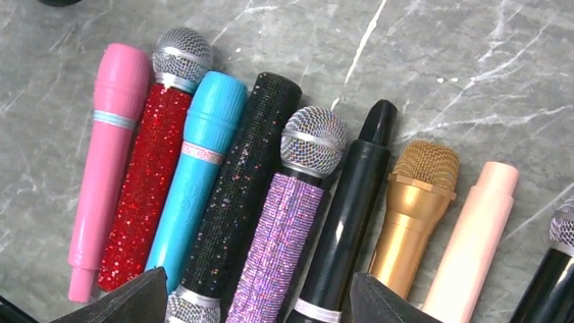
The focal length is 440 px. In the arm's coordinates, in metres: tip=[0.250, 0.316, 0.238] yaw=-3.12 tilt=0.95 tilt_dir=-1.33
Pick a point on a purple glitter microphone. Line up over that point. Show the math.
Purple glitter microphone: pixel (312, 136)
Going straight down, the gripper lands at: (342, 260)
Error right in the image ≈ -0.019 m
Error up in the image ≈ 0.092 m
Image right, in the arm's axes = (cos(yaw), sin(yaw)) = (cos(-3.12), sin(-3.12)) = (-1.000, -0.022)
Image up, in the arm's axes = (-sin(yaw), cos(yaw)) = (0.022, -1.000)
Move = error right · image right + error up · image up = -0.019 · (-1.000, -0.022) + 0.092 · (0.022, -1.000) = (0.021, -0.092) m
Goal = tip + move = (0.250, 0.316) + (0.021, -0.092) = (0.271, 0.224) m
Length of the move = √(0.021² + (-0.092)²) = 0.094 m
Lined up already (within 0.02 m)? 0.094 ≥ 0.02, so no
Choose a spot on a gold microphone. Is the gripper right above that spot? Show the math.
Gold microphone: pixel (420, 192)
Going straight down, the gripper lands at: (342, 260)
Error right in the image ≈ 0.057 m
Error up in the image ≈ 0.050 m
Image right, in the arm's axes = (cos(yaw), sin(yaw)) = (cos(-3.12), sin(-3.12)) = (-1.000, -0.022)
Image up, in the arm's axes = (-sin(yaw), cos(yaw)) = (0.022, -1.000)
Move = error right · image right + error up · image up = 0.057 · (-1.000, -0.022) + 0.050 · (0.022, -1.000) = (-0.056, -0.051) m
Goal = tip + move = (0.250, 0.316) + (-0.056, -0.051) = (0.194, 0.265) m
Length of the move = √((-0.056)² + (-0.051)²) = 0.076 m
Lined up (within 0.02 m)? 0.076 ≥ 0.02, so no
